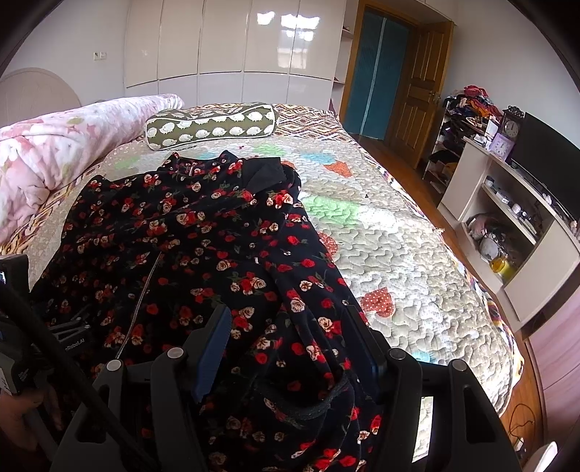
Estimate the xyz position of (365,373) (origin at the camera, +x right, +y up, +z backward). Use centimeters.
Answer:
(2.9, -5.2, -7.0)

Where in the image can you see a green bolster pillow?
[213,125]

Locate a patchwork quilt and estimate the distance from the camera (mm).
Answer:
[399, 254], 325 mm

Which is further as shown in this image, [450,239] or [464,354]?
[450,239]

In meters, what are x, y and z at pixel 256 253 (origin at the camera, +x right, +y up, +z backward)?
(-0.039, -0.020, -0.259)

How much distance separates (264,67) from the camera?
1.66 meters

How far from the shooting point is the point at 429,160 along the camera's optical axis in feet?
6.36

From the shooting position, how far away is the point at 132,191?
306 millimetres

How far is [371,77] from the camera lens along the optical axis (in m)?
2.38

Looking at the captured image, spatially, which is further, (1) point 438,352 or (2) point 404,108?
(2) point 404,108

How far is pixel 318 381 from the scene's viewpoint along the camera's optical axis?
6.28 inches

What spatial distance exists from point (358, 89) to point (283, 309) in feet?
10.63

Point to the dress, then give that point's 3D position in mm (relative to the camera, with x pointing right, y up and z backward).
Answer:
(199, 236), at (-119, 0, -276)

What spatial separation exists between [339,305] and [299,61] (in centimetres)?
226.9

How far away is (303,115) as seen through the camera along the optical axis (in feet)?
3.47

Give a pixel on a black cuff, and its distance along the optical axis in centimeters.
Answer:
(264, 174), 31.9 centimeters

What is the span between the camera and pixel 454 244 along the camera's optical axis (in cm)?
129.6

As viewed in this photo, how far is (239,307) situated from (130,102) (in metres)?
0.95

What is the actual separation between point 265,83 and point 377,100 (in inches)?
69.84

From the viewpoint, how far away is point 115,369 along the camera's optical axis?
51 mm

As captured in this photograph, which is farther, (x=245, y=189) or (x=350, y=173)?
(x=350, y=173)
